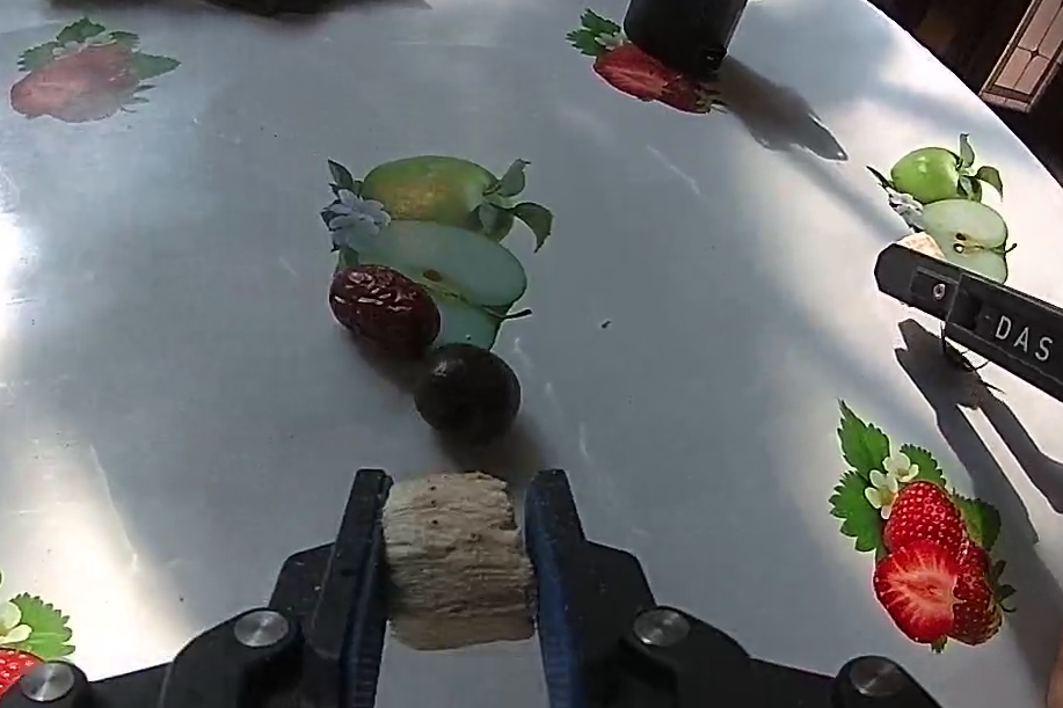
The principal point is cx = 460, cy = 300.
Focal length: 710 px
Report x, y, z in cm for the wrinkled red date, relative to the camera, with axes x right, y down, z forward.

(-2.0, 0.1, 18.7)

